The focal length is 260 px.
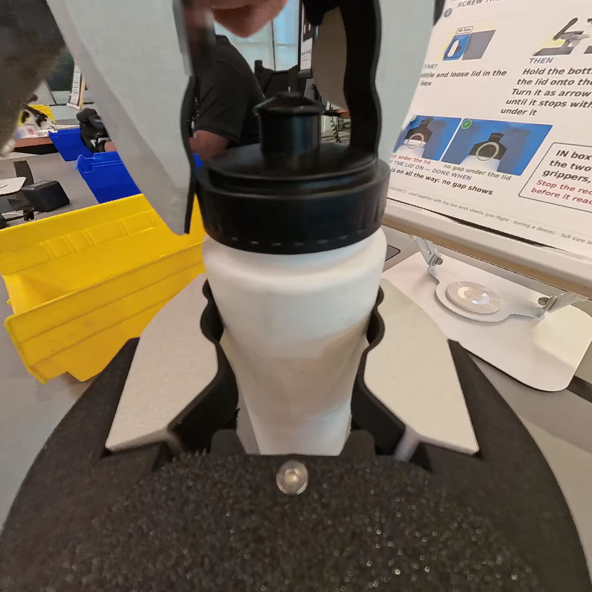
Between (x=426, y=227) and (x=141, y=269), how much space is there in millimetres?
262

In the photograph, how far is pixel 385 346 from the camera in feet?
0.276

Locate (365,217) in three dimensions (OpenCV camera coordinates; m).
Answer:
(0.020, -0.023, 0.074)

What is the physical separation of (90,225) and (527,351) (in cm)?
56.5

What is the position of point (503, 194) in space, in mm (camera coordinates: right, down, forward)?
(163, -81, 205)

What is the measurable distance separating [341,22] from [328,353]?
120mm

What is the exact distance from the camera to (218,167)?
0.073 metres

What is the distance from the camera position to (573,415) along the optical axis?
224mm

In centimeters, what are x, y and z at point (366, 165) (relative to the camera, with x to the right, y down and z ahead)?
(1.9, -3.6, 7.1)

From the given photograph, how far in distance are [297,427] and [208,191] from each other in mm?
115

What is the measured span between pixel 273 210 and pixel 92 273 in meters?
0.440

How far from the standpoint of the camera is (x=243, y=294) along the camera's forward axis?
82 millimetres

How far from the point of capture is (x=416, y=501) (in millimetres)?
46

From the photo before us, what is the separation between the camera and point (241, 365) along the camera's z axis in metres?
0.114

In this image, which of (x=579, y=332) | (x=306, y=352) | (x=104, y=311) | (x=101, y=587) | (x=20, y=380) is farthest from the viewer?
(x=579, y=332)

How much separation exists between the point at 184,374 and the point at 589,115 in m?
0.293

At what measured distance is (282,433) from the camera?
137mm

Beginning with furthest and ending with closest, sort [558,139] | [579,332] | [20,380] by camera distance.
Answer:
[579,332] → [20,380] → [558,139]

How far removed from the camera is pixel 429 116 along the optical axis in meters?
0.244

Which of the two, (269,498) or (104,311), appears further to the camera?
(104,311)

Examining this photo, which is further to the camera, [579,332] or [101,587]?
[579,332]

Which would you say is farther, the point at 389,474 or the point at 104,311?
the point at 104,311

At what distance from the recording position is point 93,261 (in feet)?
1.253
